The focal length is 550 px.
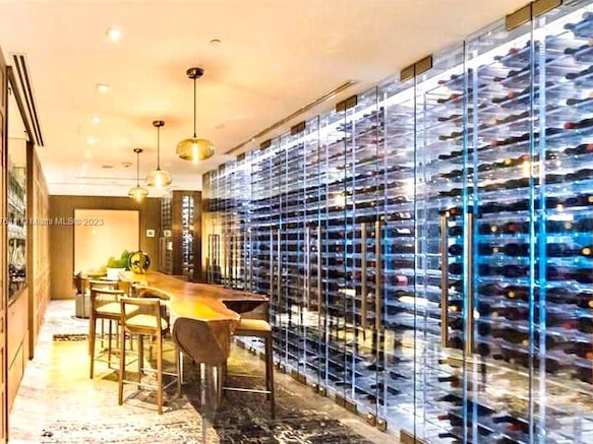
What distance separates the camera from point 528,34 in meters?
2.93

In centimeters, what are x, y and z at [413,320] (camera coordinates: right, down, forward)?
(83, 70, 391)

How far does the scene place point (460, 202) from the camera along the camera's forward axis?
3.40 m

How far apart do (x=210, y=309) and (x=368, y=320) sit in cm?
142

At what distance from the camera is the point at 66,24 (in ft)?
10.1

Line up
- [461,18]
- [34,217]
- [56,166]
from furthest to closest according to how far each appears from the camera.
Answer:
[56,166], [34,217], [461,18]

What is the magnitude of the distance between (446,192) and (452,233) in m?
0.28

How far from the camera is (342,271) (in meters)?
4.84

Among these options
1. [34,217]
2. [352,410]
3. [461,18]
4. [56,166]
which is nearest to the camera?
[461,18]

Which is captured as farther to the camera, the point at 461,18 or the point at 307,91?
the point at 307,91

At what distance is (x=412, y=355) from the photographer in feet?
12.8

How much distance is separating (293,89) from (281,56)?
2.70ft

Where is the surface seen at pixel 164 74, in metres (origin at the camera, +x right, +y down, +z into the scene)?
(-0.97, -1.08, 4.00)

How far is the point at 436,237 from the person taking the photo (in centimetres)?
367

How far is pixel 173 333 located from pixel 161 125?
3.03 meters

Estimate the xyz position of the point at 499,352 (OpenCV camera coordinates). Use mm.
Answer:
(1139, 729, 3067)

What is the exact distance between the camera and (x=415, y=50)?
11.6 feet

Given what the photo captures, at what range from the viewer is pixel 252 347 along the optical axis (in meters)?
6.96

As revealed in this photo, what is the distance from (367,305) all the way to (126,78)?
2.55 metres

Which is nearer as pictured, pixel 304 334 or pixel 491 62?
pixel 491 62

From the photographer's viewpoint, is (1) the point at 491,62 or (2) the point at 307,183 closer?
(1) the point at 491,62

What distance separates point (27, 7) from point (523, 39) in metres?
2.64

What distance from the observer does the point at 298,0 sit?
278 cm
